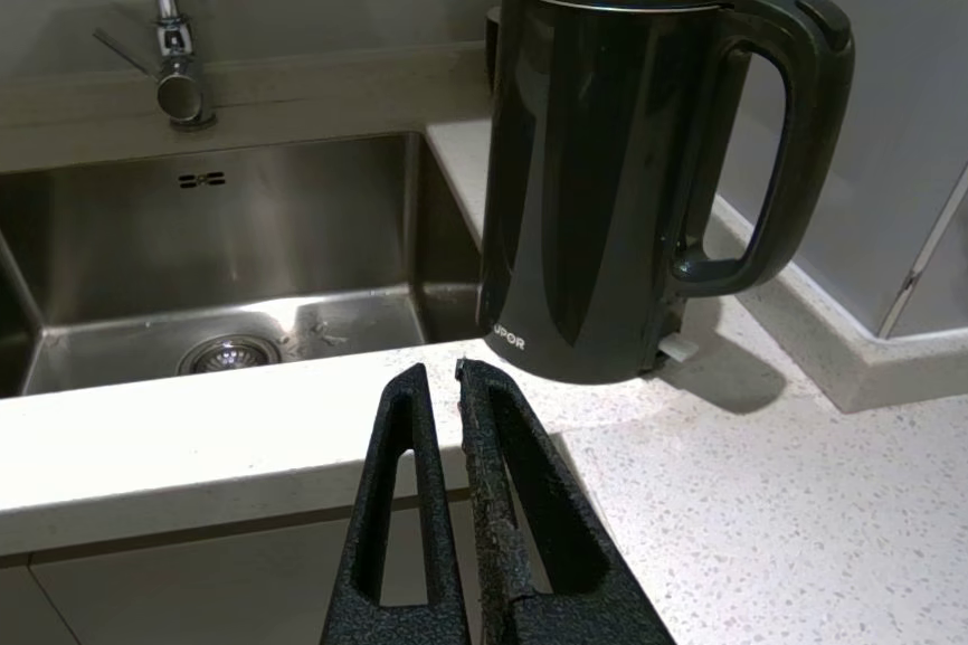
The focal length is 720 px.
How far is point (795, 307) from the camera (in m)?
0.47
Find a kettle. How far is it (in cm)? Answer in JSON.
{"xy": [620, 76], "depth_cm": 34.8}
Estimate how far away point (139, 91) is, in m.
0.82
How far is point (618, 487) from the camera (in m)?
0.41
